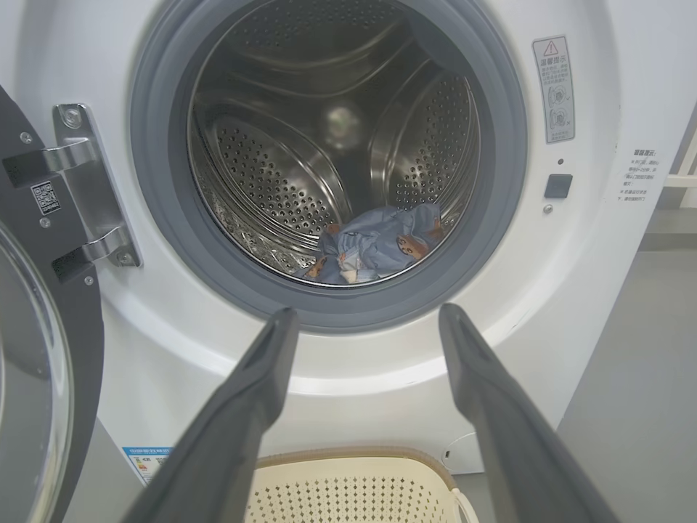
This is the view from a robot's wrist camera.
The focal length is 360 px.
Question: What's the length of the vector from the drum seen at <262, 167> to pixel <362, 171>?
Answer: 164 mm.

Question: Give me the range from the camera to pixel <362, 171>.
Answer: 602 mm.

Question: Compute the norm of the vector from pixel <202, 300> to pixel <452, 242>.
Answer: 248 mm.

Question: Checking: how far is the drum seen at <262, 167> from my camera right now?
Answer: 574 mm.

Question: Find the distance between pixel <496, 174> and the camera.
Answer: 284 mm.

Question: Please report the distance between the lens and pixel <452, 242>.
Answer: 346 mm.

